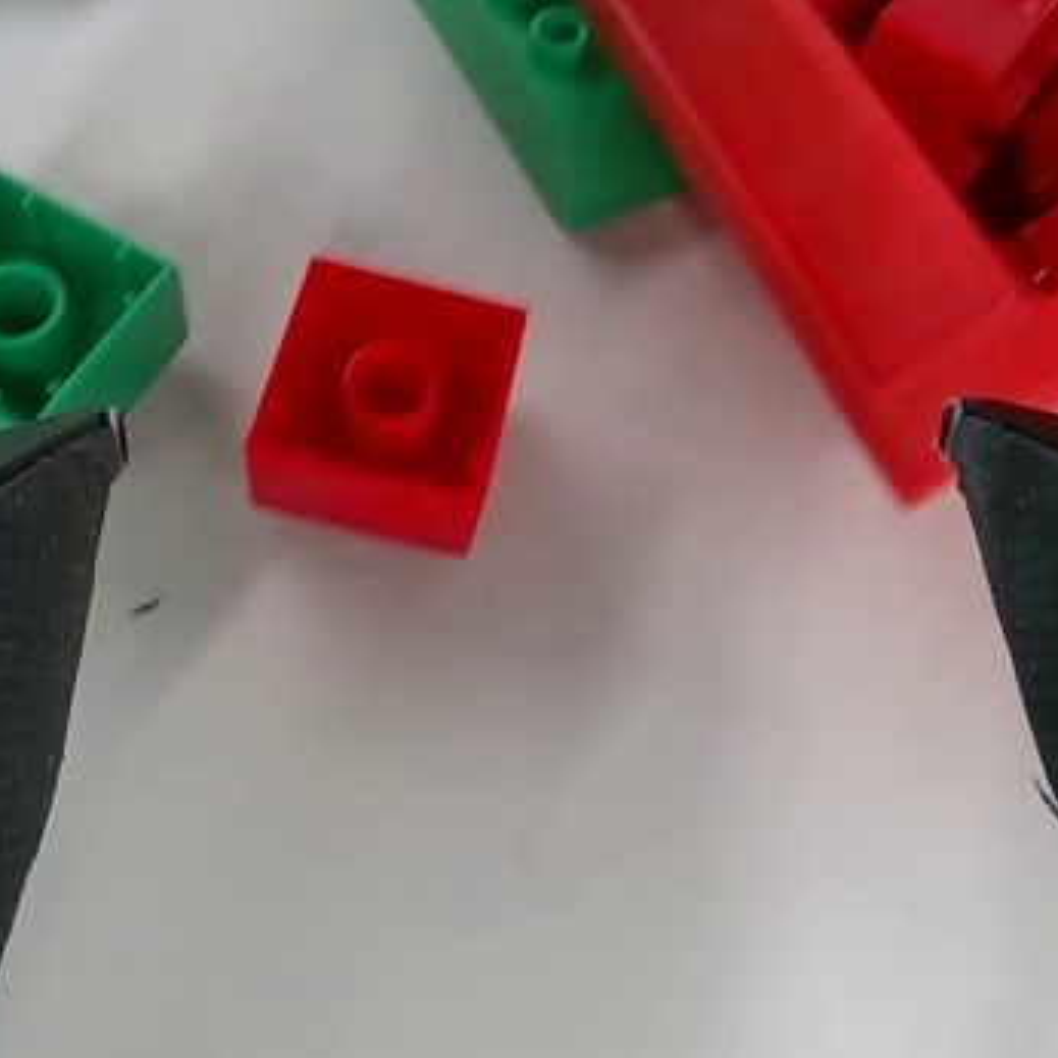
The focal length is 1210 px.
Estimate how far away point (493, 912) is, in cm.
15.4
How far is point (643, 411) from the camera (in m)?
0.191
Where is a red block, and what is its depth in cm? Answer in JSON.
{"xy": [374, 438], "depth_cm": 15.8}
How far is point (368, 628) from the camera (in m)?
0.170
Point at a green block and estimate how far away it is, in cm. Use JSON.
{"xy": [22, 316], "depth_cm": 16.3}
